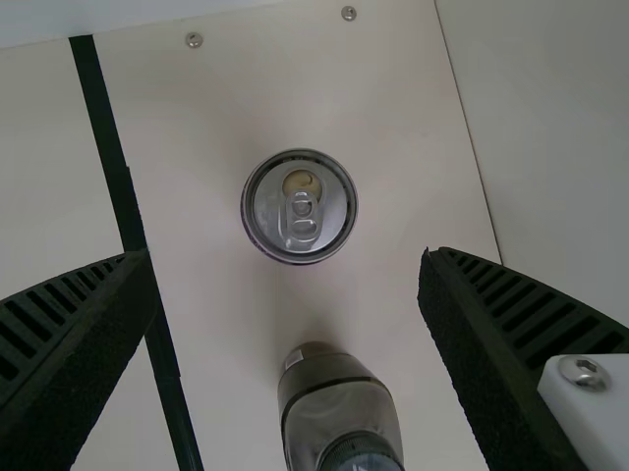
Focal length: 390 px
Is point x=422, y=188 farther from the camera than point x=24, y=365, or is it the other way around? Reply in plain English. I'd go with point x=422, y=188.
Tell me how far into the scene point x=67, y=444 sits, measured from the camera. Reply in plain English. Looks like 2.8 inches.
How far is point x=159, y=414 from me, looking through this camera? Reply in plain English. About 12.3 inches.
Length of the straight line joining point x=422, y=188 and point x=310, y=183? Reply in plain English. 7.6 inches
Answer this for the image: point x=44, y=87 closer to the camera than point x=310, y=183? no
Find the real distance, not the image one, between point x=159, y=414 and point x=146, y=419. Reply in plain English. 0.4 inches
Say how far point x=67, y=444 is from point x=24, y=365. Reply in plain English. Roughly 0.7 inches.
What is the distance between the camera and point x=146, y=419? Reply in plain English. Roughly 12.2 inches.
